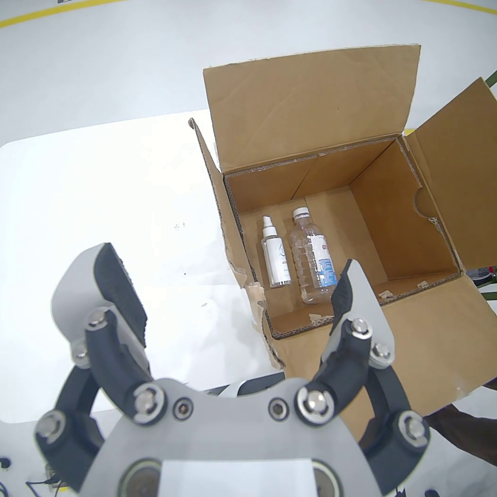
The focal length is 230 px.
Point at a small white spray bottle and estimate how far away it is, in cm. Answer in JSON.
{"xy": [276, 255], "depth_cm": 41.6}
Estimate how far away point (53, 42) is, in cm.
131.1
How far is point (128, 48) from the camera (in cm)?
132.4
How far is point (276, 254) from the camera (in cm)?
41.6
